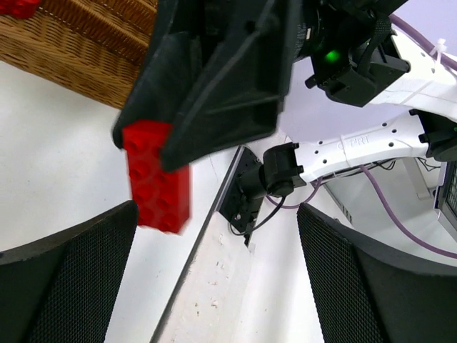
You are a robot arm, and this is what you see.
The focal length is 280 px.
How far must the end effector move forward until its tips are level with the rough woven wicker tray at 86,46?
roughly 33 cm
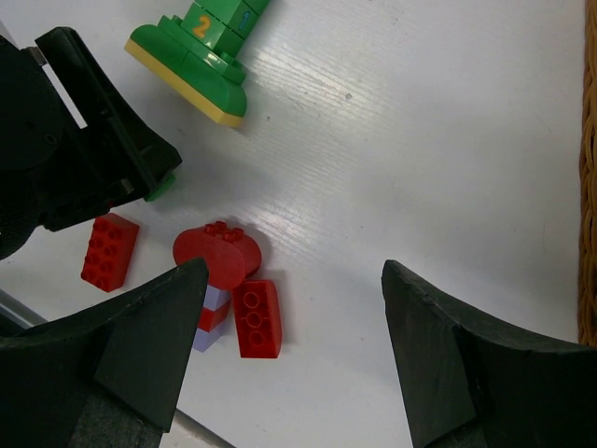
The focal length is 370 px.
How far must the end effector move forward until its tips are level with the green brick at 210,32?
roughly 18 cm
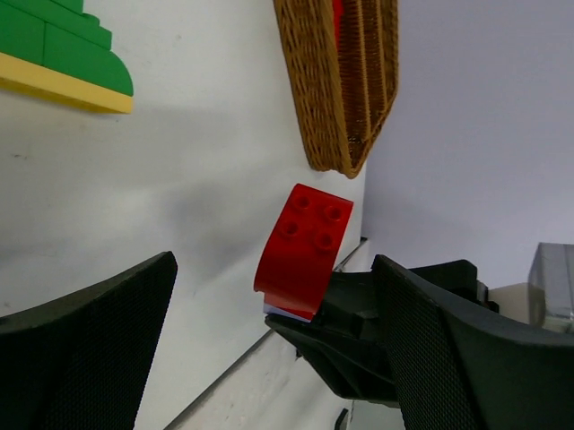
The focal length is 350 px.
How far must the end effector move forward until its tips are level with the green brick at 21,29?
roughly 6 cm
